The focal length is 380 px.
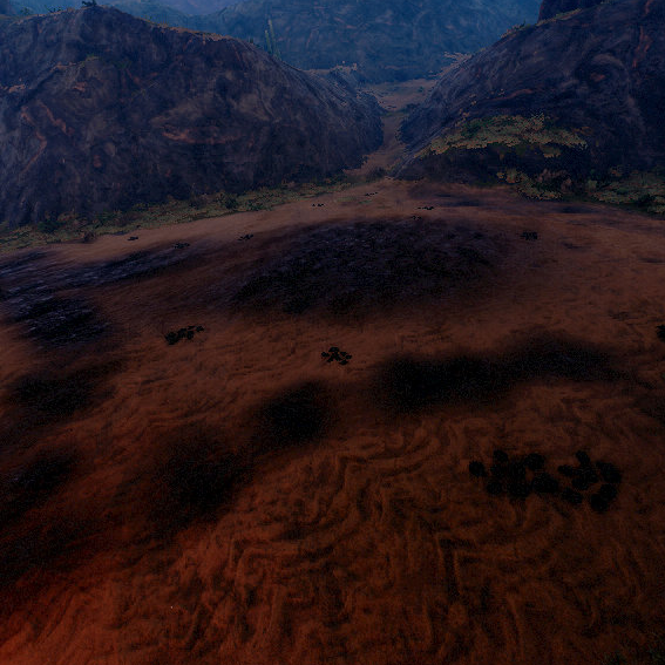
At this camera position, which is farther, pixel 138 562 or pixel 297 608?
pixel 138 562

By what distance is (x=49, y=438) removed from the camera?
5629 mm

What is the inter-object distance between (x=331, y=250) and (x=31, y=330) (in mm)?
8418

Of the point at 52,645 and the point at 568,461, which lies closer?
the point at 52,645

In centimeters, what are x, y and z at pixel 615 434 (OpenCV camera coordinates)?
(341, 122, 460)

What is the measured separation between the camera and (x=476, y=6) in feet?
168

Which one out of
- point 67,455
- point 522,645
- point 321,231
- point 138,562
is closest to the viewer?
point 522,645

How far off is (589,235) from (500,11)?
63885 mm

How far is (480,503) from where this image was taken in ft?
12.9

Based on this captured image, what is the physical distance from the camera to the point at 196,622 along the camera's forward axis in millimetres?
3307

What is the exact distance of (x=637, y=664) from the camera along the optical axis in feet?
9.27

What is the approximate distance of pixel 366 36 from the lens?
47758 millimetres

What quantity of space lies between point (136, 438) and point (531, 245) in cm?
1078

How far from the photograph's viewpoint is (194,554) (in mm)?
3821

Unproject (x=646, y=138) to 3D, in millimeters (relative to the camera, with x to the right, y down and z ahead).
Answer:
(14448, -8933, 17215)

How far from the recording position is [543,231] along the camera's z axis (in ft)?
38.3

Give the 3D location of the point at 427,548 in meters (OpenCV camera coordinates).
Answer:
(0.89, 2.02, 3.58)

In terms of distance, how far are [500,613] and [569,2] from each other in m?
35.1

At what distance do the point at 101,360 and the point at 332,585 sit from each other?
21.1 feet

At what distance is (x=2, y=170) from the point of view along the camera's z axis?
24466 millimetres

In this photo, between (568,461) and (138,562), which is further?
(568,461)

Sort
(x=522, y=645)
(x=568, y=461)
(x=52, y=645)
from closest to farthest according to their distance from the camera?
(x=522, y=645) → (x=52, y=645) → (x=568, y=461)

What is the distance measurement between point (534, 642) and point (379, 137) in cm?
3501
